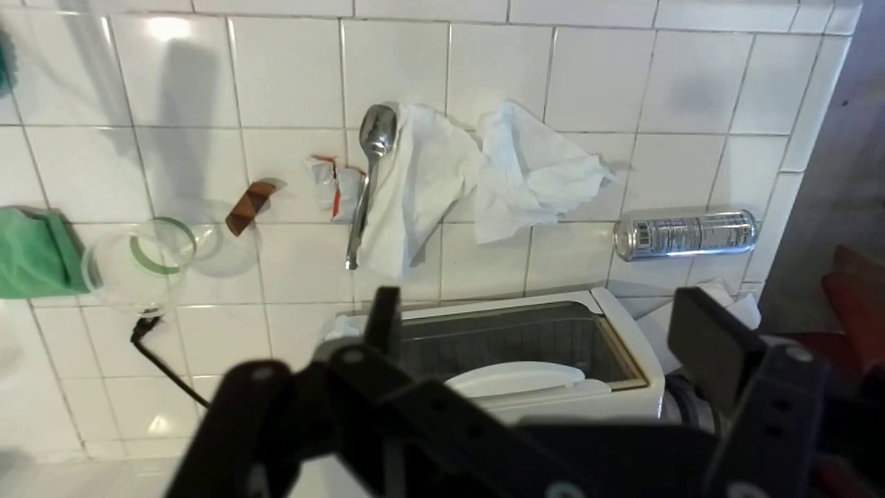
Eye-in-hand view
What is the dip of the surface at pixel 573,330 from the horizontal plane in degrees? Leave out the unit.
31

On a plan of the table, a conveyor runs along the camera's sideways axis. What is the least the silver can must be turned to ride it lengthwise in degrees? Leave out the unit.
1

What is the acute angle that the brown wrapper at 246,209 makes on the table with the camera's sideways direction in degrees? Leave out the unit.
51

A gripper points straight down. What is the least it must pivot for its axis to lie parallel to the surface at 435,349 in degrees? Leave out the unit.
45

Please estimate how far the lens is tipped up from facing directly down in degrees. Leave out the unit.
26

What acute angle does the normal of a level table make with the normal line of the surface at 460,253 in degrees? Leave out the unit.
0

